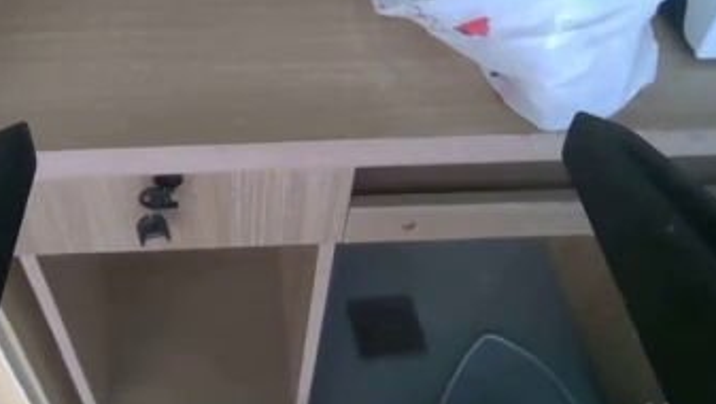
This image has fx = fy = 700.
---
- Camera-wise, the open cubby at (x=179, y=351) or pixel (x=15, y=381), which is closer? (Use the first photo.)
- Pixel (x=15, y=381).
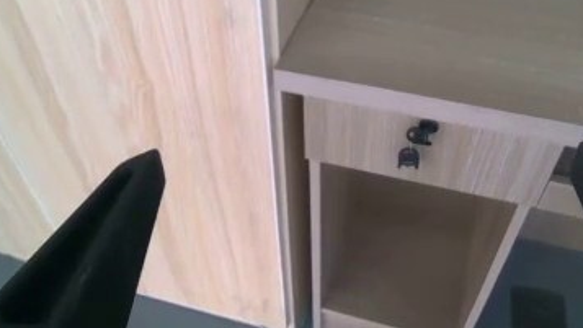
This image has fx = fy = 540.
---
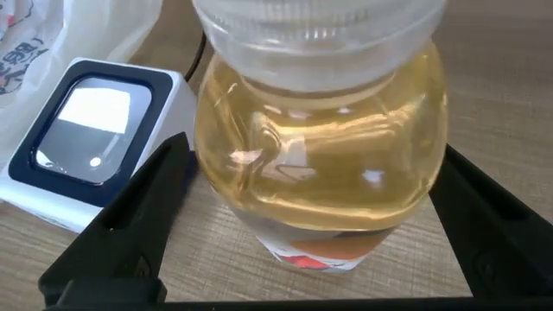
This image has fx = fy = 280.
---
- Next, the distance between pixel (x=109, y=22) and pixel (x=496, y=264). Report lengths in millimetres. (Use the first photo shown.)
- 855mm.
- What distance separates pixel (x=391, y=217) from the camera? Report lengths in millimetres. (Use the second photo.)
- 1078mm.
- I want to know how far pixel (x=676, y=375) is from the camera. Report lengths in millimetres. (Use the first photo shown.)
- 109mm.
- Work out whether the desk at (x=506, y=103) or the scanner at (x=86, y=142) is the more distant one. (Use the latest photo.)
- The desk.
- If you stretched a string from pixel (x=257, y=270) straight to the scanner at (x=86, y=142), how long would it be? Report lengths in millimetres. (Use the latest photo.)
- 130mm.
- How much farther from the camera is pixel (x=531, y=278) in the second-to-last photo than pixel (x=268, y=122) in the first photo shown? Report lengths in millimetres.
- 620mm.
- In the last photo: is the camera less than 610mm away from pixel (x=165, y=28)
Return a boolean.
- True
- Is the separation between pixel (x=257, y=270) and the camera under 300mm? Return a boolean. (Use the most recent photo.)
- True
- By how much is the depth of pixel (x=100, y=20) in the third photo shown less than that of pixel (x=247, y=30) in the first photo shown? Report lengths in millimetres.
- 297mm.
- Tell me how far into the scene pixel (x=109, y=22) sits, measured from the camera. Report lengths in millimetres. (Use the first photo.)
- 522mm.
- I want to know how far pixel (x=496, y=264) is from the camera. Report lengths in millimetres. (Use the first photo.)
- 1230mm.
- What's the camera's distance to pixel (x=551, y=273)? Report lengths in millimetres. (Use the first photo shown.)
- 1237mm.
